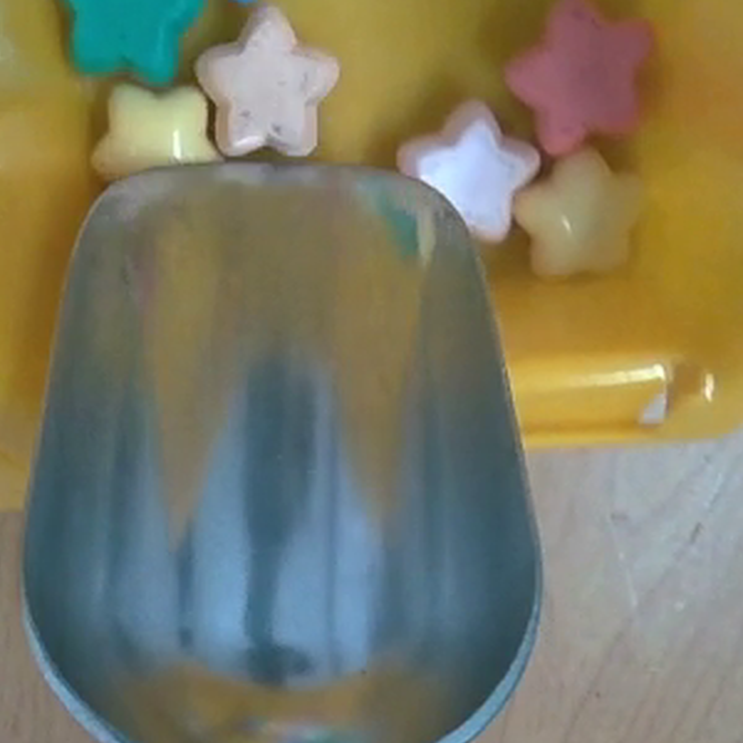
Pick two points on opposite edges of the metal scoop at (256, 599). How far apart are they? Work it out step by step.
Actual span ≈ 5.4 cm
Edges: (23, 599), (541, 599)
Span in the image = 541 − 23 = 518 px
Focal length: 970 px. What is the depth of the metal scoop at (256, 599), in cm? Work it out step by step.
Depth = focal length × actual span ÷ span in the image = 970 × 5.4 ÷ 518 = 10.1 cm
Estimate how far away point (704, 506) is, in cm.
20.8
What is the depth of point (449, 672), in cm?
9.7
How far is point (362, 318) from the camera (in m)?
0.118
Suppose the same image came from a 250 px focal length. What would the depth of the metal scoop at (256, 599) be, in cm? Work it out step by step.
Depth = focal length × actual span ÷ span in the image = 250 × 5.4 ÷ 518 = 2.6 cm
